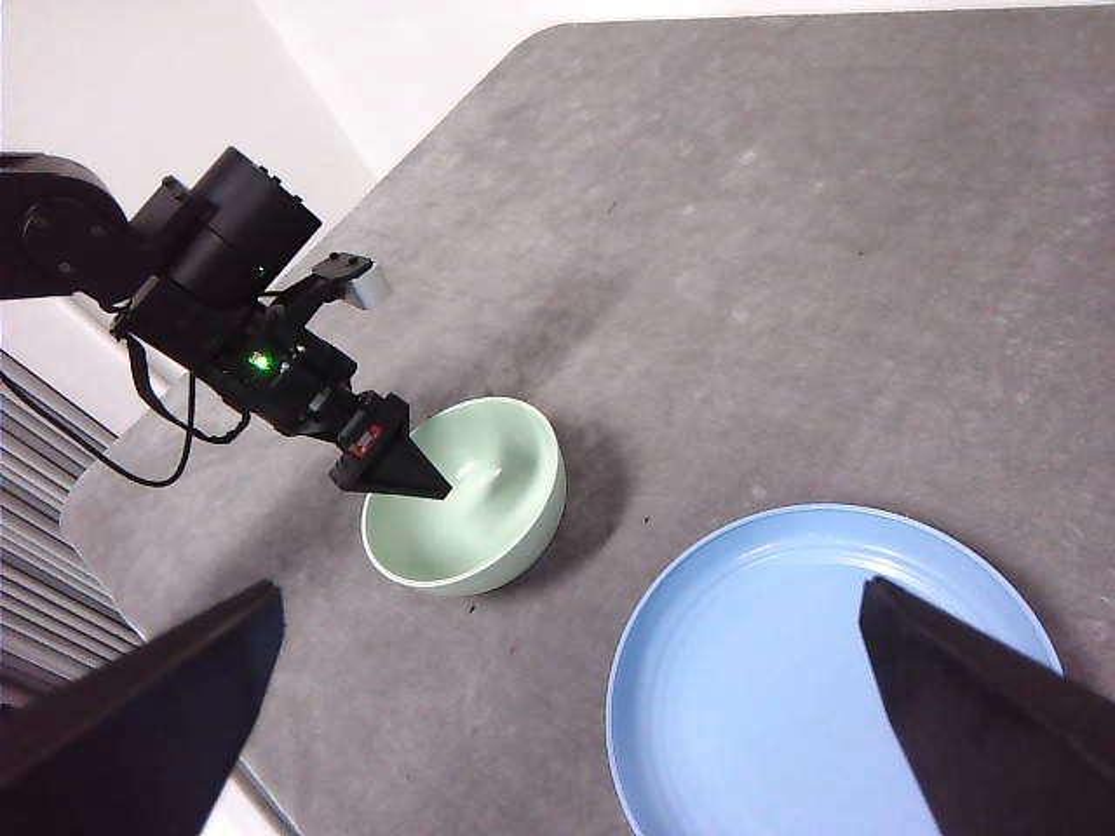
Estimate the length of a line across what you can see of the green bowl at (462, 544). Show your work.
True size ≈ 13.4 cm
Opposite edges: (411, 585), (535, 410)
Size in pixels = √((535 − 411)² + (585 − 410)²) = 214 px
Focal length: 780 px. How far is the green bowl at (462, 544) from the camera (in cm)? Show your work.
Distance from the camera = focal length × true size / size in pixels = 780 × 13.4 / 214 = 48.8 cm
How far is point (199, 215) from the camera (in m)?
0.381
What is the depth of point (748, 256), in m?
0.589
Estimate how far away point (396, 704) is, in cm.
46.8
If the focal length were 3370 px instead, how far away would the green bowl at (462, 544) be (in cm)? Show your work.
Distance from the camera = focal length × true size / size in pixels = 3370 × 13.4 / 214 = 211.0 cm
